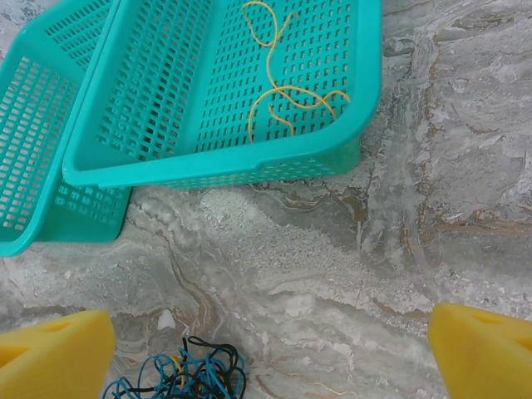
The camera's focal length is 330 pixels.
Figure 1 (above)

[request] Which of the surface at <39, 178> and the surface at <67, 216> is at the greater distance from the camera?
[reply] the surface at <39, 178>
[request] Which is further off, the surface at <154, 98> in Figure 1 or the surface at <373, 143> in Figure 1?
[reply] the surface at <154, 98> in Figure 1
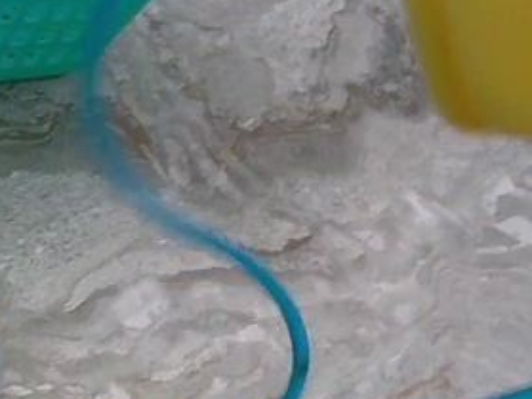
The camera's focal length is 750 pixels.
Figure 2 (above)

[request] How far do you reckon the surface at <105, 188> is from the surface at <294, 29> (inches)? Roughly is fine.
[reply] 7 inches
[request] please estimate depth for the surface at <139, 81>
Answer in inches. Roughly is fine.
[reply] 13 inches
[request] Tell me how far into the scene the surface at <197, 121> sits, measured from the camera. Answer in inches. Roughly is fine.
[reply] 13 inches
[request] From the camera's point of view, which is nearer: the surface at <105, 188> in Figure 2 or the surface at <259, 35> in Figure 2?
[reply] the surface at <105, 188> in Figure 2
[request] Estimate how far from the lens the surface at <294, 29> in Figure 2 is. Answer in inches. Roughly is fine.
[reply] 17 inches
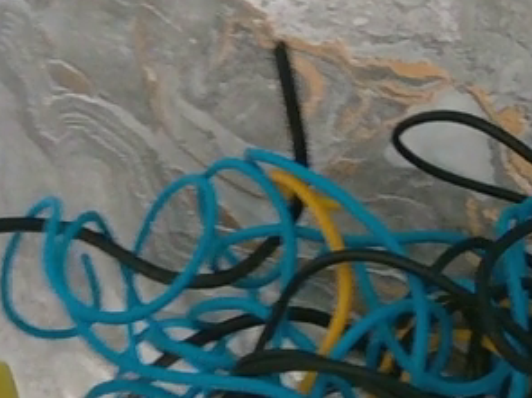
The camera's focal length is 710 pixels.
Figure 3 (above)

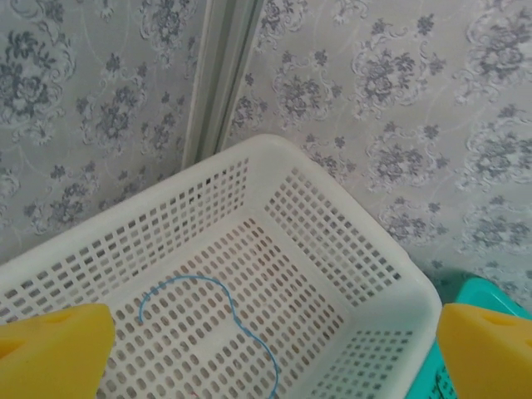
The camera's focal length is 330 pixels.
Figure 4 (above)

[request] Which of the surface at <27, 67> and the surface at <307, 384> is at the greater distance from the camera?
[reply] the surface at <307, 384>
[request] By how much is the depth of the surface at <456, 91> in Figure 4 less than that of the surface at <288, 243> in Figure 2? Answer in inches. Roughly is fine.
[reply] 2 inches
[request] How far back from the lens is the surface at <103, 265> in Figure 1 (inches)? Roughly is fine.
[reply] 14 inches
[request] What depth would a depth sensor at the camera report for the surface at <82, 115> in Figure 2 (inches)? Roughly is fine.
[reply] 12 inches
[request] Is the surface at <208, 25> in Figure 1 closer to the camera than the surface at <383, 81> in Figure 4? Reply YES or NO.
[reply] NO
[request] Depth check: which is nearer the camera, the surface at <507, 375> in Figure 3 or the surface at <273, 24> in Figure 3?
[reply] the surface at <507, 375> in Figure 3
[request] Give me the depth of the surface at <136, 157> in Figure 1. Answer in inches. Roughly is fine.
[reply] 13 inches
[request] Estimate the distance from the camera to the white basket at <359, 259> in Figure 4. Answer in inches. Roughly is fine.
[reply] 14 inches
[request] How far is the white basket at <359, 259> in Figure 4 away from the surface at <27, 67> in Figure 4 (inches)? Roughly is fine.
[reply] 13 inches
